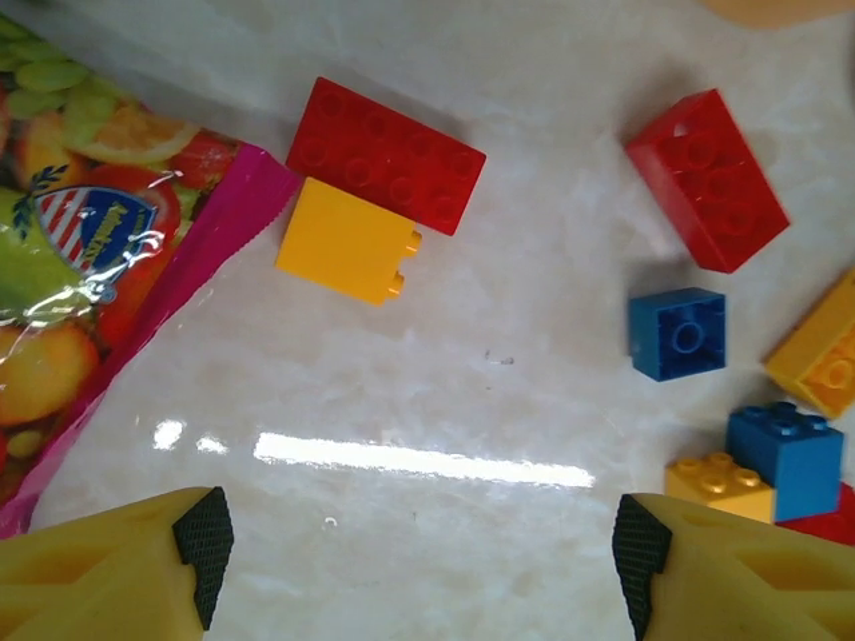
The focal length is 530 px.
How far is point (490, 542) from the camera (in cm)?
24.6
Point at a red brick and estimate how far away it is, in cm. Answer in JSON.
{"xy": [388, 154], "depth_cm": 18.0}
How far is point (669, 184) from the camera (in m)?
0.198
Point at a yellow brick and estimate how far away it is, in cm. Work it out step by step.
Location: (348, 242)
Edges: (288, 220), (399, 268)
Apparent size = sqrt((399 - 288)^2 + (268 - 220)^2) = 121 px
Real size ≈ 3.9 cm
Depth = focal length * real size / apparent size = 530 * 3.9 / 121 = 17.1 cm
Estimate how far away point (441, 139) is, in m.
0.182
